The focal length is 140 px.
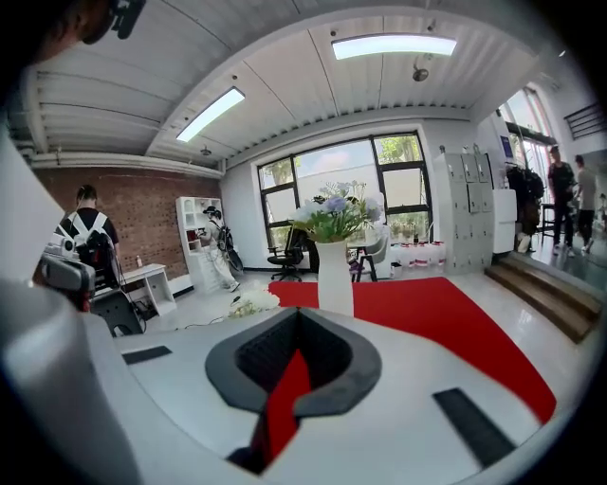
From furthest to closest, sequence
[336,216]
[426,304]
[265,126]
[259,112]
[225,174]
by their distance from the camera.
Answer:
[225,174] > [265,126] > [259,112] > [426,304] > [336,216]

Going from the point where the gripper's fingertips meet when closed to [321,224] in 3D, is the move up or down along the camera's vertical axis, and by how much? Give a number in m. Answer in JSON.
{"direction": "up", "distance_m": 0.084}

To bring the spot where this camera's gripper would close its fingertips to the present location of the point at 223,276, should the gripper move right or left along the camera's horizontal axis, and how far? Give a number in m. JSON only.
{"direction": "left", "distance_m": 1.493}

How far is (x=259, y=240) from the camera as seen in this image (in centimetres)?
338.4

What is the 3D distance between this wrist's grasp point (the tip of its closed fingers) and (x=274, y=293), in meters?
0.558

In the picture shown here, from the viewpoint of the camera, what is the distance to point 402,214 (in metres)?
2.451

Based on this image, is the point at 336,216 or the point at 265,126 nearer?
the point at 336,216

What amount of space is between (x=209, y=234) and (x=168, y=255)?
956mm

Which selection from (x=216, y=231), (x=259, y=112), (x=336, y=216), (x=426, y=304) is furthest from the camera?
(x=216, y=231)

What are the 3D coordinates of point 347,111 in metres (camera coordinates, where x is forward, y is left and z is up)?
(1.969, -0.847, 2.255)

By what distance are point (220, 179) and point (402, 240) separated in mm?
4706

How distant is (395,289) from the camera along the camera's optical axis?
1.578 ft

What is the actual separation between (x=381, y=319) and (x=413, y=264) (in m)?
2.333

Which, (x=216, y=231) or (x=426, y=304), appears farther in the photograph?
(x=216, y=231)

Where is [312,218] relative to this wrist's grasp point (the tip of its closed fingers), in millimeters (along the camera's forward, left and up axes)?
(209, -36, 99)

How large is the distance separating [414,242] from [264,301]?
9.107 ft

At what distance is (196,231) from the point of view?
2.652 meters

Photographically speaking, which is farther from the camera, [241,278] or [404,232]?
[241,278]

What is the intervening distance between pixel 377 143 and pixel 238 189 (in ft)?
10.892

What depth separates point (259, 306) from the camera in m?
0.353

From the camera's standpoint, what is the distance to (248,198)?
3.306 meters

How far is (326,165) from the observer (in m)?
2.828

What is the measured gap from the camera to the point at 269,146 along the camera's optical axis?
274.0cm

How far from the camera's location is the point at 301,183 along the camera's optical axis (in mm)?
3090

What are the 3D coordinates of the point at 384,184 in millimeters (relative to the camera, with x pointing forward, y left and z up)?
(2411, -1620, 1044)

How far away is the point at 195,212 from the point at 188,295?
1.729 m

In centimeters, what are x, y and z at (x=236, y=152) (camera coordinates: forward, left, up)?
(296.8, 150.0, 207.8)
